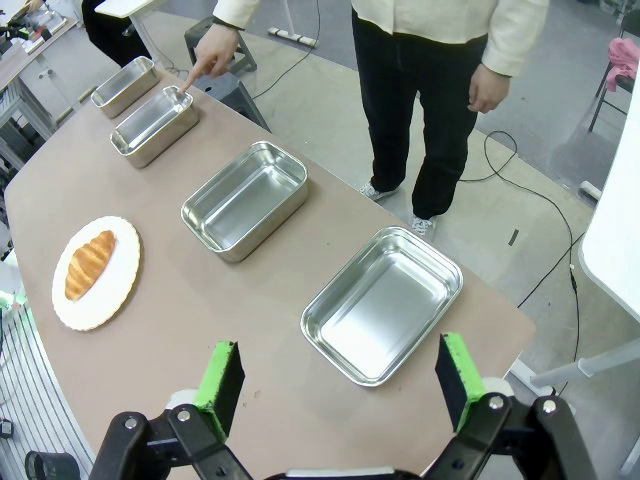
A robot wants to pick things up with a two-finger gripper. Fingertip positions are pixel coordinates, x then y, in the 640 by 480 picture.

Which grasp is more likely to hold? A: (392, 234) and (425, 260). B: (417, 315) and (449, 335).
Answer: B

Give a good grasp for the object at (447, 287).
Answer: [[342, 255], [363, 296]]

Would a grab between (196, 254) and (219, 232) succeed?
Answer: Yes

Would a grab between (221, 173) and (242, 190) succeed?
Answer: Yes

